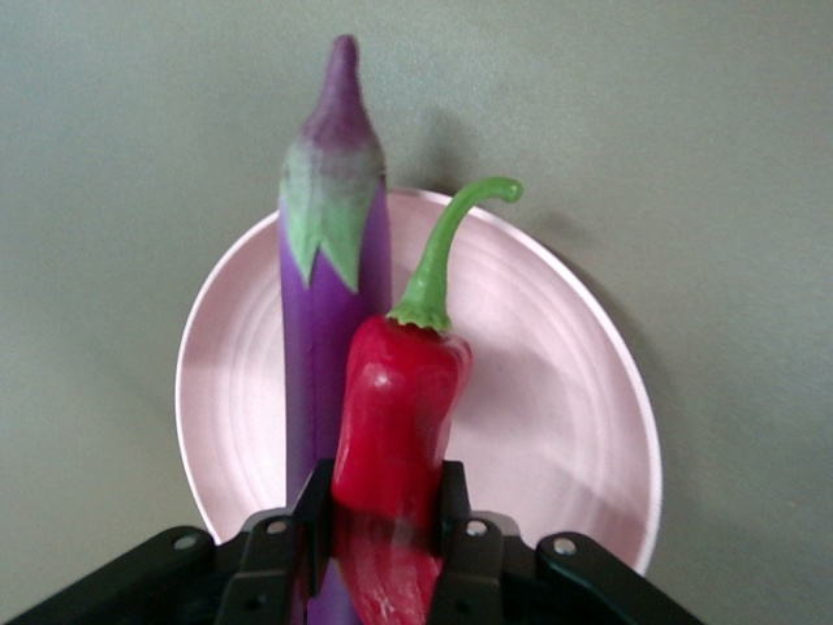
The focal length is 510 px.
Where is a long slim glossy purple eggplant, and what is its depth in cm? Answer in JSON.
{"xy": [332, 288], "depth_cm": 14.7}
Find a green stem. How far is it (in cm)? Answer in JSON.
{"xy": [431, 281], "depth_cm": 14.0}
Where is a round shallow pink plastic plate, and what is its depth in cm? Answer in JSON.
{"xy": [560, 417], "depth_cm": 18.5}
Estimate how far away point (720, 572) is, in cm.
18.0
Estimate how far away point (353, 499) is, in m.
0.128
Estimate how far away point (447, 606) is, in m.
0.085
